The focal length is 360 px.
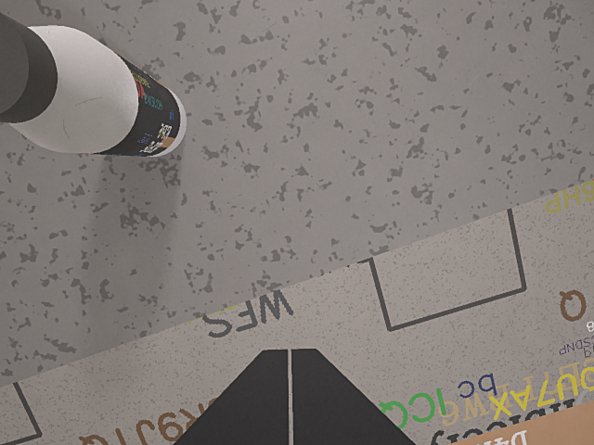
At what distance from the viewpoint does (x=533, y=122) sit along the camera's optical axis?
0.24 m

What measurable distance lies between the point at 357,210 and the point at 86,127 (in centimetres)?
16.9

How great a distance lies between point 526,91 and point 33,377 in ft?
1.29

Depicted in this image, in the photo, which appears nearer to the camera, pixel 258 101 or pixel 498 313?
pixel 258 101

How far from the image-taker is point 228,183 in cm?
24.1

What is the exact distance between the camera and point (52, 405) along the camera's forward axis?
10.26 inches

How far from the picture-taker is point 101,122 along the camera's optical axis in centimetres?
13.4

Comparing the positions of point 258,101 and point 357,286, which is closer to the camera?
point 258,101

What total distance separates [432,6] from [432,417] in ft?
0.96

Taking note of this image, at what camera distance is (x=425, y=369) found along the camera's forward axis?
0.890 feet

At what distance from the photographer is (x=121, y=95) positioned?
5.42 inches

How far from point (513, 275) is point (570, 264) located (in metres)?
0.04

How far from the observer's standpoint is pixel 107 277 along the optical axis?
0.25 metres

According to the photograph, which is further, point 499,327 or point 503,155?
point 499,327

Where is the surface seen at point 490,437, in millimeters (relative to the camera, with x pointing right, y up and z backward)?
(152, -168, -284)

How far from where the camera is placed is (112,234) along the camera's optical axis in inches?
9.55

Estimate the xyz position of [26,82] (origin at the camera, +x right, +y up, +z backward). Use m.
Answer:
(-0.074, 0.038, -0.098)
